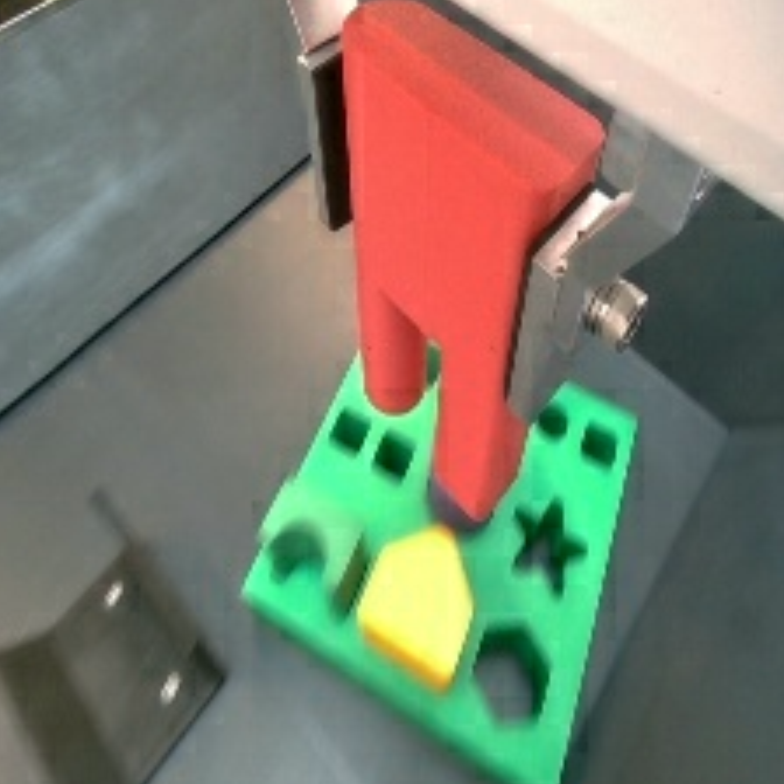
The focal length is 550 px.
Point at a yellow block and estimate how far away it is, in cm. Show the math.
Pixel: (414, 607)
Opposite edges: (369, 584), (469, 617)
Span in the image = sqrt((469 - 369)**2 + (617 - 584)**2) = 105 px
Real span ~ 6.2 cm
Distance from the camera = focal length * real span / span in the image = 550 * 6.2 / 105 = 32.5 cm
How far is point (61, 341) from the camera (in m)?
0.51
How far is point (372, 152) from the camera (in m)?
0.13
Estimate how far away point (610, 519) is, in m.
0.41
